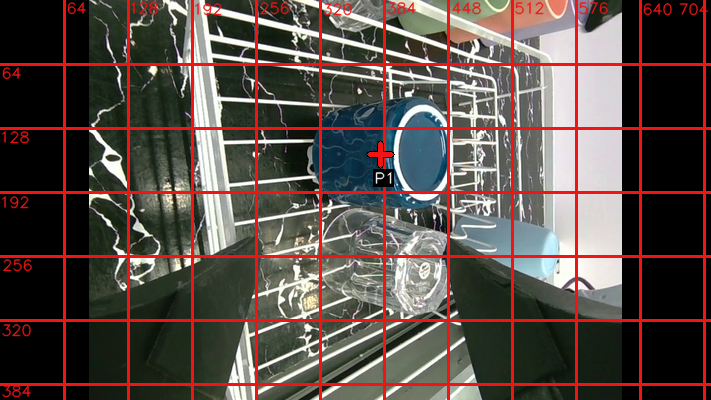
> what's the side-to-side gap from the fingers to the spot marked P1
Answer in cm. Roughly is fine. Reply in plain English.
The horizontal offset in the image from the tool tip to the spot marked P1 is 2 cm right.
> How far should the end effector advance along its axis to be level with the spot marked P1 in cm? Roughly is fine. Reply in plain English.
Looking down the gripper's axis, the fingertips are behind the spot marked P1 by 8 cm.
